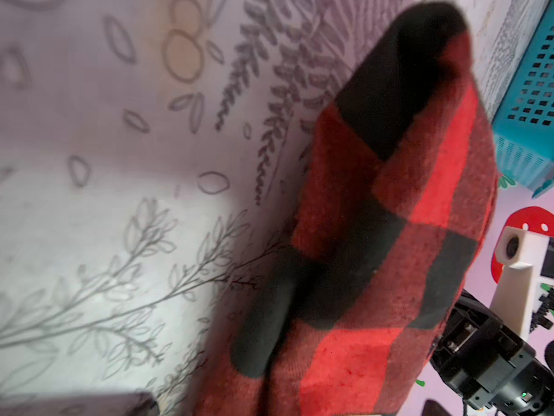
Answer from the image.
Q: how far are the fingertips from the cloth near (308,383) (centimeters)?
1.0 centimeters

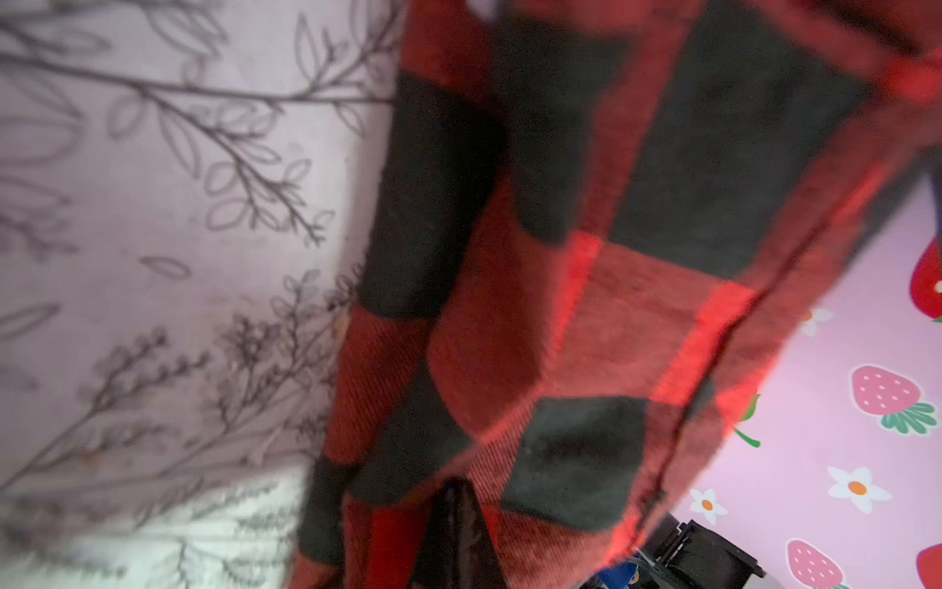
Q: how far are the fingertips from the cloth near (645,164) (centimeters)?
8.8 centimeters

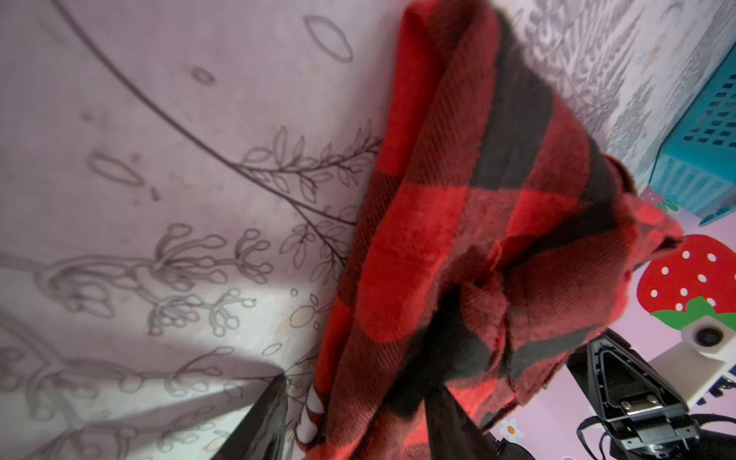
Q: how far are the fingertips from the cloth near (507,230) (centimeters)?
7.3 centimeters

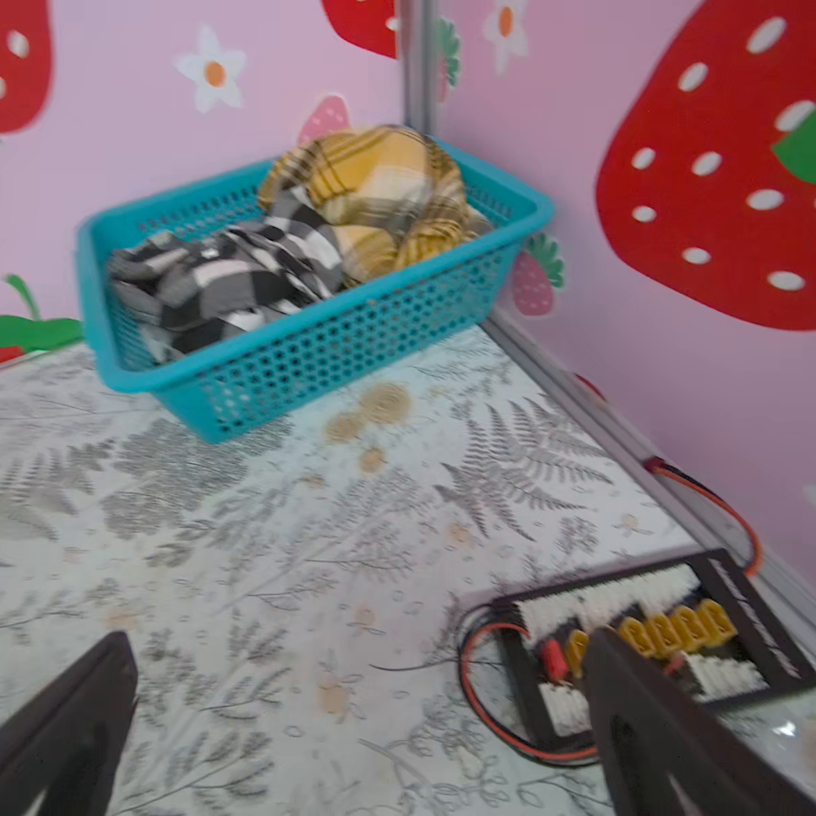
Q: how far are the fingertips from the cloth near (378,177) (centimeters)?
38.5 centimeters

